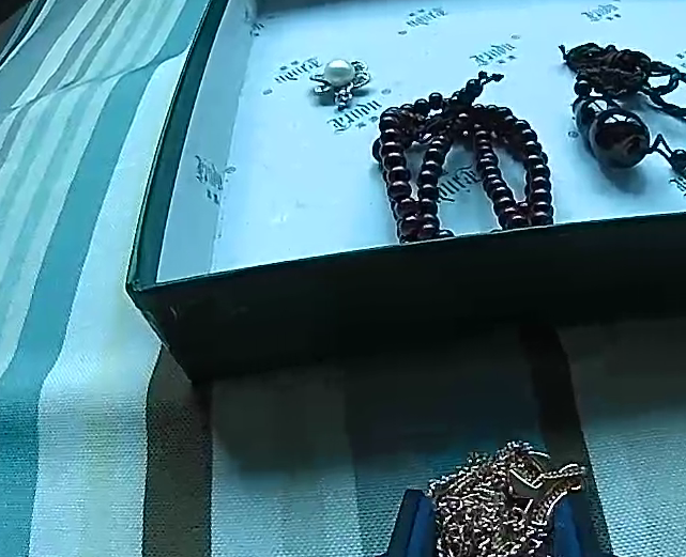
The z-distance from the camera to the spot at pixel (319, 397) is 14.9cm.
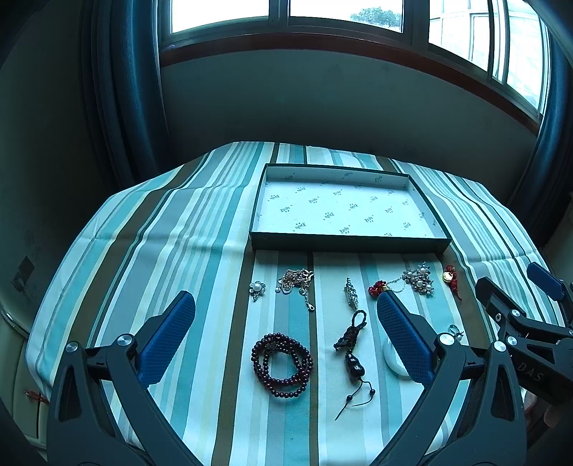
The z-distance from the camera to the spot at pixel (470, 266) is 29.3cm.
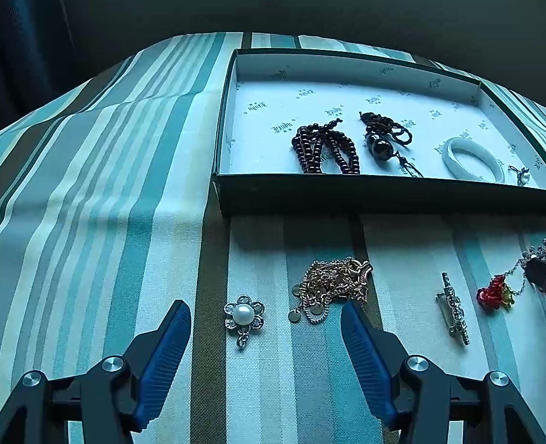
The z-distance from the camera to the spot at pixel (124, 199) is 19.3cm.
